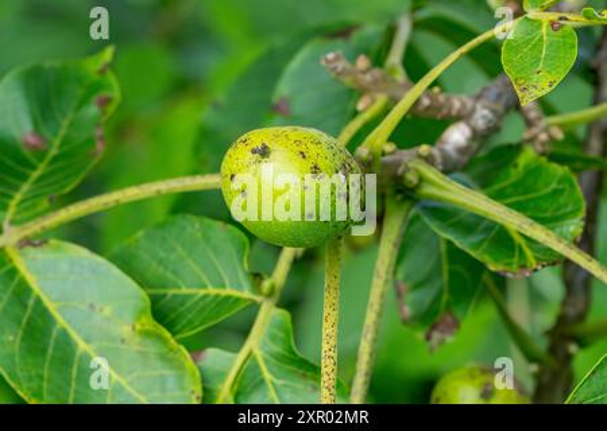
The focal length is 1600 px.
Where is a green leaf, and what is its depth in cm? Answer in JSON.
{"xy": [519, 195], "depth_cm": 59.9}
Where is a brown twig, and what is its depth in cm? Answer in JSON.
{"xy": [459, 134], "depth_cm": 60.9}
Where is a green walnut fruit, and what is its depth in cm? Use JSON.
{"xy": [287, 185], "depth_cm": 48.9}
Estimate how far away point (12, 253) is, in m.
0.587
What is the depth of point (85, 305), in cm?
57.3
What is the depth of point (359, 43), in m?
0.699
